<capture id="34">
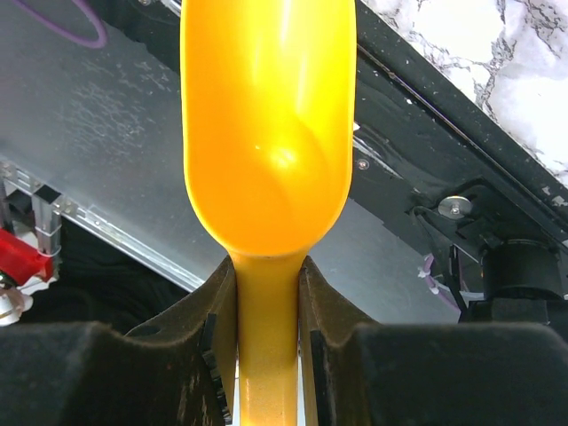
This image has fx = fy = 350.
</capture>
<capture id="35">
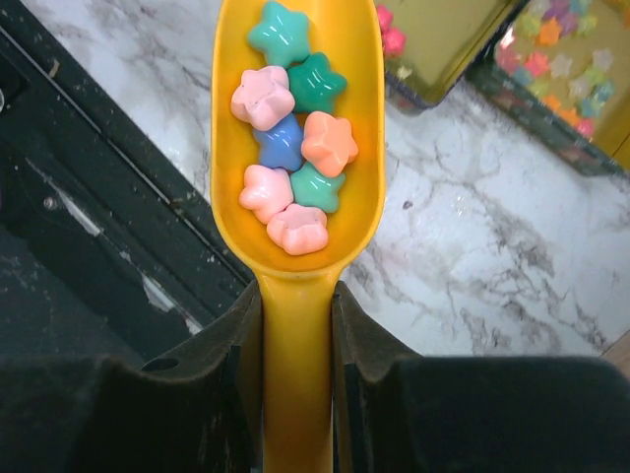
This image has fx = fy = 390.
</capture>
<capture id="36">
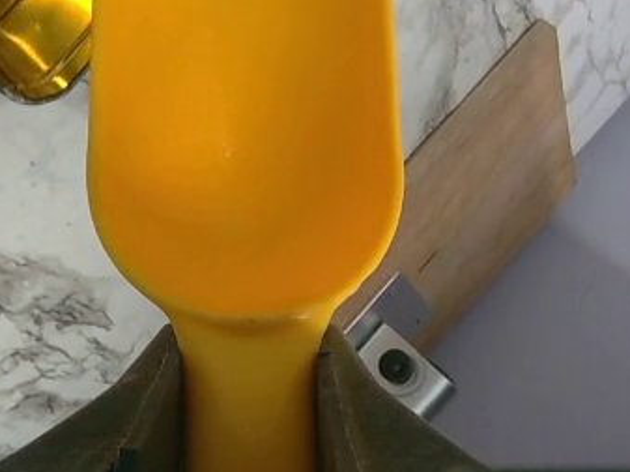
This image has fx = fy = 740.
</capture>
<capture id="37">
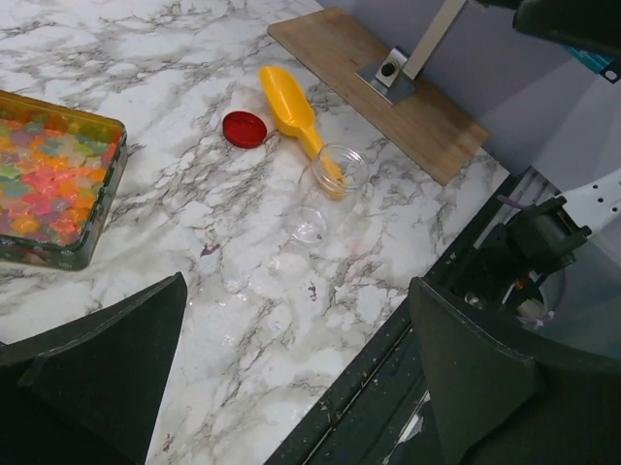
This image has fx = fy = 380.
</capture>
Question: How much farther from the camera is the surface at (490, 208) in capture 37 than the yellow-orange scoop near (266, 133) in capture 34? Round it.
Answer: 22 in

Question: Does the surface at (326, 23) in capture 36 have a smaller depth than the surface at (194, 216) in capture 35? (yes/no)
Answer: Yes

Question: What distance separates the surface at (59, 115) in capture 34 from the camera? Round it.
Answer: 17 in

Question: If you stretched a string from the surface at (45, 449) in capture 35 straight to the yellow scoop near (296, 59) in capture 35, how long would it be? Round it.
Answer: 5 in

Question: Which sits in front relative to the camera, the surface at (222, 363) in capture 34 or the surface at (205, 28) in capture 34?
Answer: The surface at (222, 363) in capture 34

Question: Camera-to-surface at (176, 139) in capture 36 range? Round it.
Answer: 5 in

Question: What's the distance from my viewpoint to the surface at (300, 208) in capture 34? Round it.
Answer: 5 in

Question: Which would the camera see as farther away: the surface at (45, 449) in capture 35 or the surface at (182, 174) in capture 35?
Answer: The surface at (182, 174) in capture 35

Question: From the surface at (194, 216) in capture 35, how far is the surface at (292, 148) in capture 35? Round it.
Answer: 10 in

